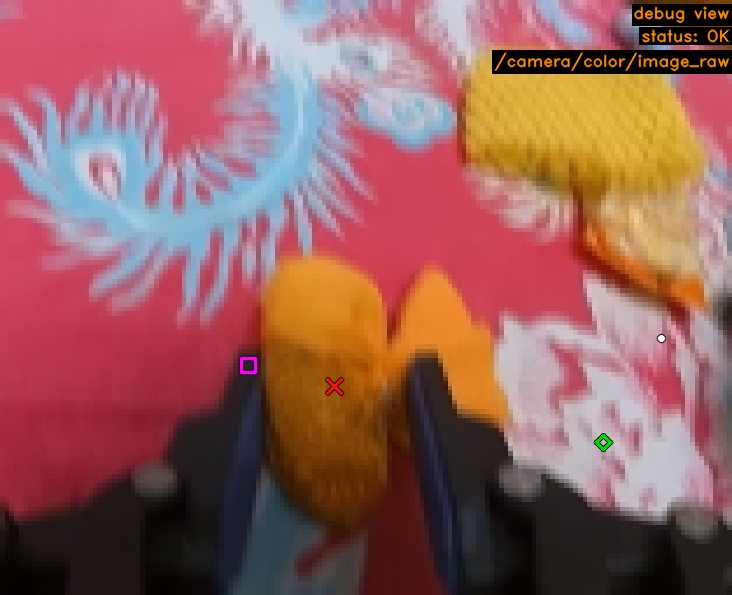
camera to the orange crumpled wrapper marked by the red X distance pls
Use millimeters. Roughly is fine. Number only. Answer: 116
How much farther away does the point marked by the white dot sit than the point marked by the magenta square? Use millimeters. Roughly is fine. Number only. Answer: 65
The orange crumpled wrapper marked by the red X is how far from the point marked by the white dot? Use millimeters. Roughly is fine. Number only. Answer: 125
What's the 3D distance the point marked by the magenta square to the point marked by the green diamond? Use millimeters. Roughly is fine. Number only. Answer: 103
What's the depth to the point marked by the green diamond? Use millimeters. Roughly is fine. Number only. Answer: 154
